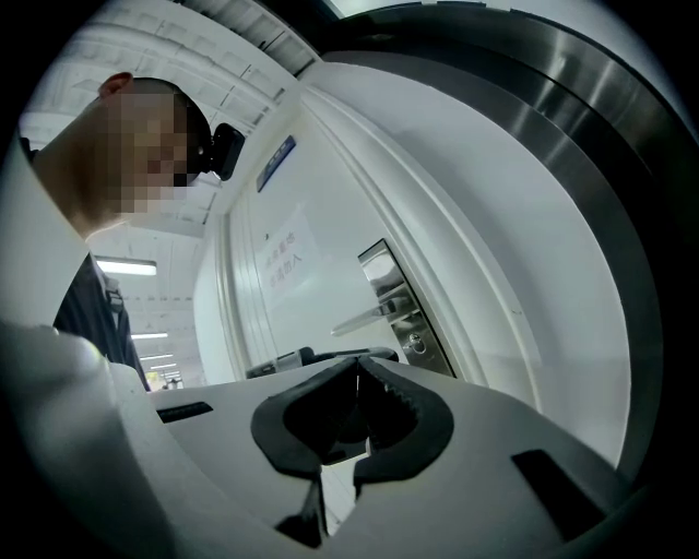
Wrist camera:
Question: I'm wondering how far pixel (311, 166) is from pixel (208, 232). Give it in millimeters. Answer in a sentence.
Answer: Pixel (208, 232) and pixel (311, 166) are 1473 mm apart.

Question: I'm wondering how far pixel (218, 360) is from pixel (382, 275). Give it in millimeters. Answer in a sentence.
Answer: Pixel (382, 275) and pixel (218, 360) are 1219 mm apart.

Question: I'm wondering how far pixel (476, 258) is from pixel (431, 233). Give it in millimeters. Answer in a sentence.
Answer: Pixel (431, 233) and pixel (476, 258) are 74 mm apart.

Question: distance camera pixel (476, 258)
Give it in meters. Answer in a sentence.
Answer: The distance from the camera to pixel (476, 258) is 0.187 m.

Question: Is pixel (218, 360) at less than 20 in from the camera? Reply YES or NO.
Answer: NO

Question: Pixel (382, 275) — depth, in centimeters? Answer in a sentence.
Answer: Relative to the camera, pixel (382, 275) sits at a depth of 31.5 cm.

